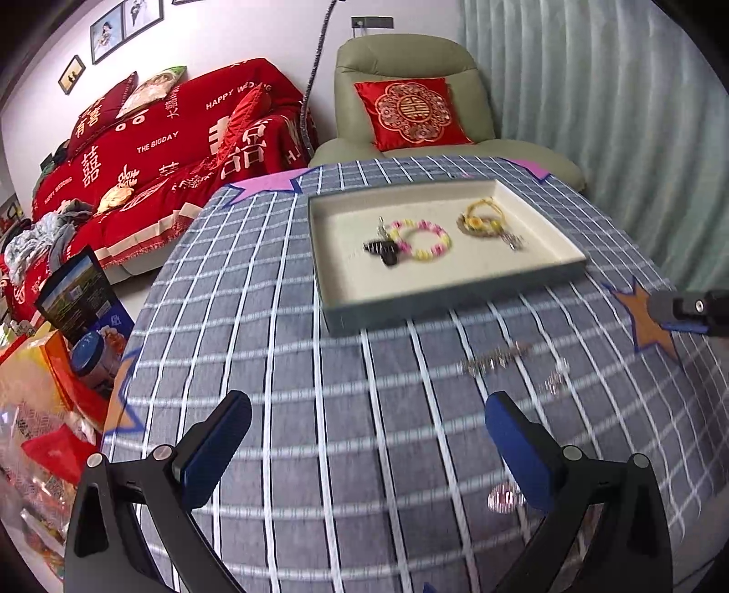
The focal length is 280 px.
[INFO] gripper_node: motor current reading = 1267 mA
distance from camera to the small silver charm at <554, 382>?

0.182 m

What's the distance to the cream-lined tray at <455, 291> from the camera position?

0.219 m

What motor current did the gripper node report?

1267 mA

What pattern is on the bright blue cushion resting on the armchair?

The cushion on the armchair is red, not blue, and it has a round ornamental design.

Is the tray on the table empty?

No, it holds jewellery.

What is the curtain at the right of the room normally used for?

A curtain is normally used to cover a window for privacy or to block light.

If you measured straight from the point at <478, 363> to the small silver charm at <554, 382> with a ruler, what would you get?

0.068 m

camera to the point at <589, 308> distance pls

0.228 m

